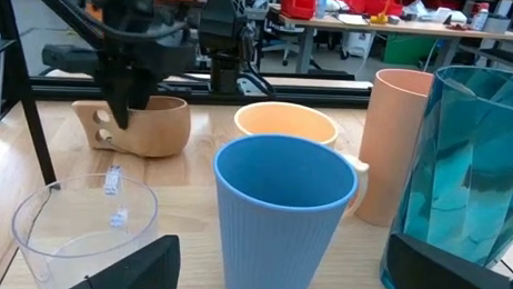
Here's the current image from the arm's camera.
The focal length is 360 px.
### Width across the blue cup near (287, 180), please. In millimeters, please. Roughly is fine.
70 mm.

### What is the longest measurement of the blue cup near (287, 180) in millimeters? Roughly is fine.
110 mm.

### What's the depth to the tan mug near (153, 137) in millimeters? Roughly is fine.
464 mm.

### which one is more distant the blue cup near (287, 180) or the teal tumbler near (509, 139)
The blue cup.

